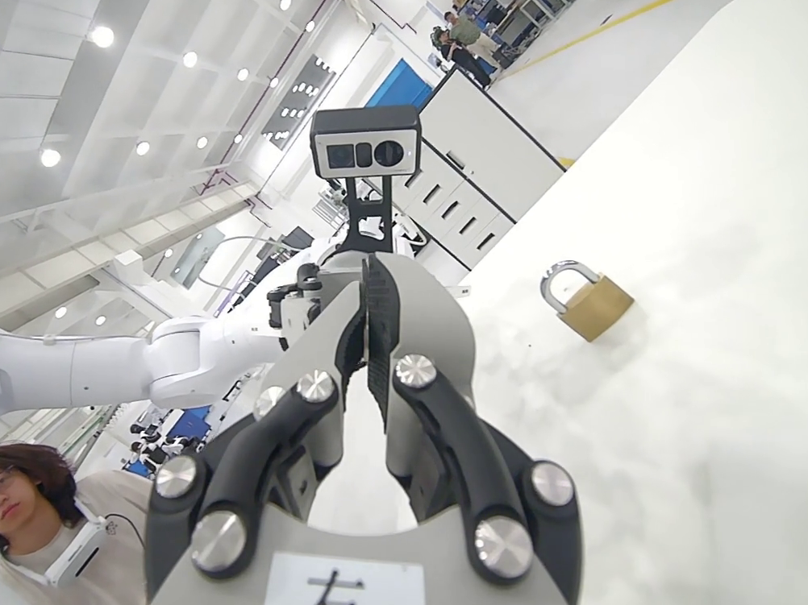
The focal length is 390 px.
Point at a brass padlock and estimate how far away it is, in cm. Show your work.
Pixel: (598, 304)
Edges: (562, 321), (600, 275)
Apparent size = sqrt((600 - 562)^2 + (321 - 275)^2) = 60 px
True size ≈ 4.1 cm
Depth = focal length * true size / apparent size = 390 * 4.1 / 60 = 26.6 cm
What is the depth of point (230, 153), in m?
6.420
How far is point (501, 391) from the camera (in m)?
0.337
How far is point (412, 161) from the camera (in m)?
0.234
